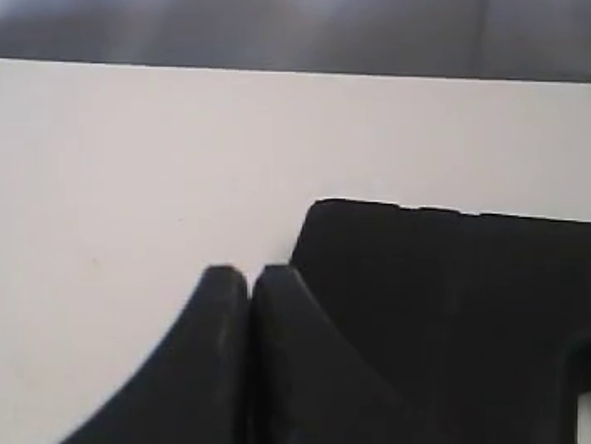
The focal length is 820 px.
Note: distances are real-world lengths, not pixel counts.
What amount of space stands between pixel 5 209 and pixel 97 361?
18.7 centimetres

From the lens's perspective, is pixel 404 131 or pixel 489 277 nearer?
pixel 489 277

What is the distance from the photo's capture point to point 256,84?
735 millimetres

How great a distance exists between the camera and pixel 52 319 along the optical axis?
0.603 metres

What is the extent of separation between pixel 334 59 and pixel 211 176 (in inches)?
10.08

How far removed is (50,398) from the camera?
56.1 centimetres

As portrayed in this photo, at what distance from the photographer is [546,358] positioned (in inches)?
18.28

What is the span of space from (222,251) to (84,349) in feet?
0.400

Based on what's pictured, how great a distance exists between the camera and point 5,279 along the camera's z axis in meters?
0.634

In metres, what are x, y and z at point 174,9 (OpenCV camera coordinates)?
(-0.130, -0.230, 0.868)

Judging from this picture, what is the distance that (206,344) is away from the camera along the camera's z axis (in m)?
0.092

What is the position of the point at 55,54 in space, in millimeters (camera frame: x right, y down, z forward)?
(-284, -198, 947)

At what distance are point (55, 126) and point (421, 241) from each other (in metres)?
0.383

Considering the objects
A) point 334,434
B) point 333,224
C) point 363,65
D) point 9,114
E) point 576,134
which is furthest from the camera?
point 363,65

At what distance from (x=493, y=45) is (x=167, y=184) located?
0.343 m

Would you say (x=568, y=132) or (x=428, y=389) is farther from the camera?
(x=568, y=132)

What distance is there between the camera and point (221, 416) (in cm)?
7.8

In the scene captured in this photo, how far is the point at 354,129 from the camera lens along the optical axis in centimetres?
68.0

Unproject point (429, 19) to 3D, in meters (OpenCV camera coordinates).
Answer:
(0.130, -0.196, 0.792)

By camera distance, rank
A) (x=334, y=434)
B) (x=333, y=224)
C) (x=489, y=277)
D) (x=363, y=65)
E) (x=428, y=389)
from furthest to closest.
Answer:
(x=363, y=65) → (x=333, y=224) → (x=489, y=277) → (x=428, y=389) → (x=334, y=434)

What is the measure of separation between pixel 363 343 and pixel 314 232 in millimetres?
89

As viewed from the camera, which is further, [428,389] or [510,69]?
[510,69]

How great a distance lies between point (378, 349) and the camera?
0.482m
